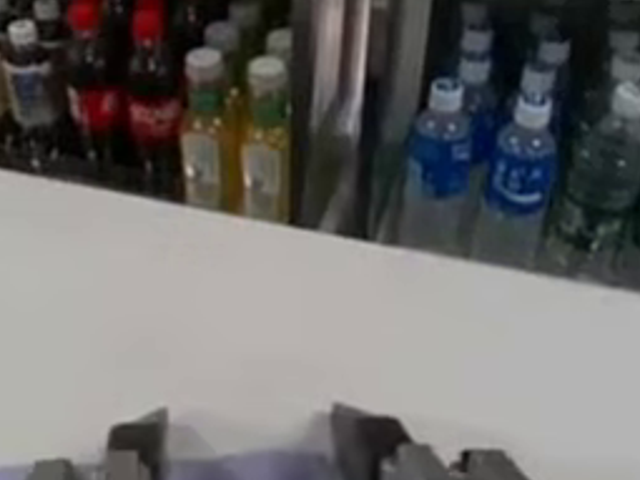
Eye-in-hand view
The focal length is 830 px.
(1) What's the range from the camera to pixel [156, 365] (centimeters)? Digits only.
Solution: 24.7
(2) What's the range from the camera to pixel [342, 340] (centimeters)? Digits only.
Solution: 25.8
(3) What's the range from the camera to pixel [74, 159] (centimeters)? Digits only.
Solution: 96.6
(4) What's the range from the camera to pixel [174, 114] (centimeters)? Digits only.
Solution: 90.6
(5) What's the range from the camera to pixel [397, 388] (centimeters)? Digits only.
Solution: 24.4
